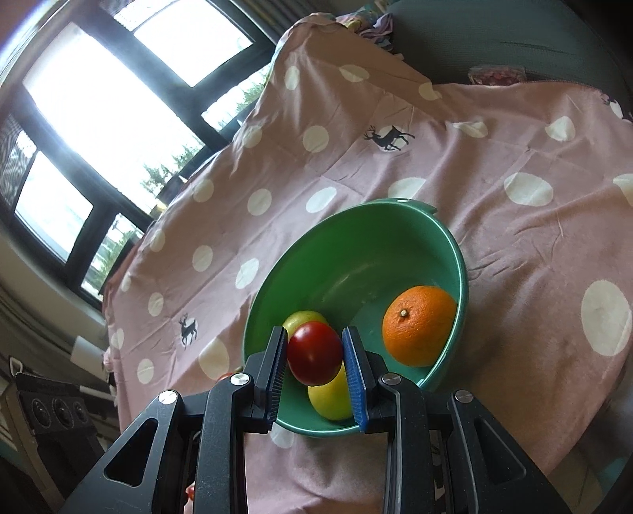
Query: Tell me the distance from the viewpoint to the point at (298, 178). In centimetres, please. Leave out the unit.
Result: 52.3
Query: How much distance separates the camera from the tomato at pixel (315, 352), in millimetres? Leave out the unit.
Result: 102
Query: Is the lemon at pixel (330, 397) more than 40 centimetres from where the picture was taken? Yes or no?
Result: No
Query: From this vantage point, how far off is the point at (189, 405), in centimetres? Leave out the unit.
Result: 6.4
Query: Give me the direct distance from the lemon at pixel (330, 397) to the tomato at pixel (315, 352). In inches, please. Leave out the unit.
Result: 3.7
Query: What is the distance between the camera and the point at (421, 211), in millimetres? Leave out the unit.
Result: 172
